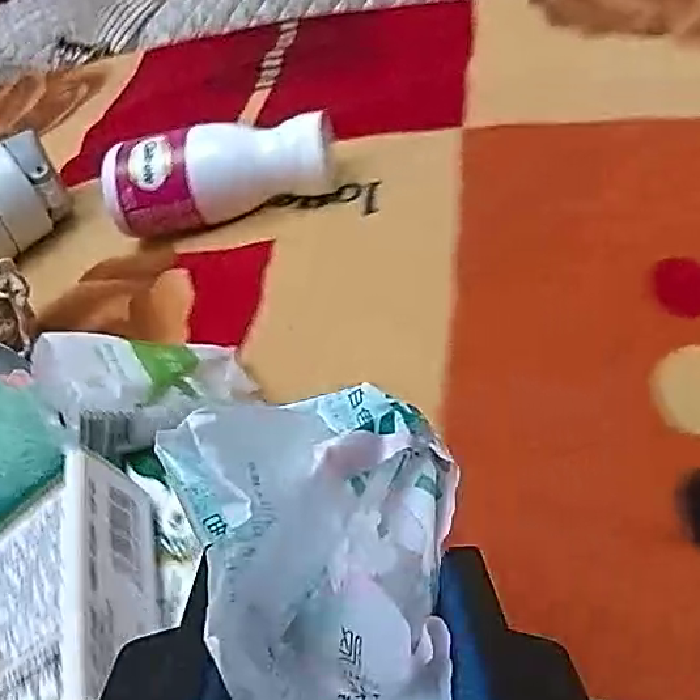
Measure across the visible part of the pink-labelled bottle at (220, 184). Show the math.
Real span ≈ 4.8 cm
Endpoints: (207, 123), (228, 220)
Span in the image = √((228 − 207)² + (220 − 123)²) = 99 px
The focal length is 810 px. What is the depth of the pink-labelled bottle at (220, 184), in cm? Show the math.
Distance from the camera = focal length × real span / span in the image = 810 × 4.8 / 99 = 39.3 cm
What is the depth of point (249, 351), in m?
0.322
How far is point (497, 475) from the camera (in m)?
0.246
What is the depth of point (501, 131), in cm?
37.7
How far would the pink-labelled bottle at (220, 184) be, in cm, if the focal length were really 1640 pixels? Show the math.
Distance from the camera = focal length × real span / span in the image = 1640 × 4.8 / 99 = 79.5 cm
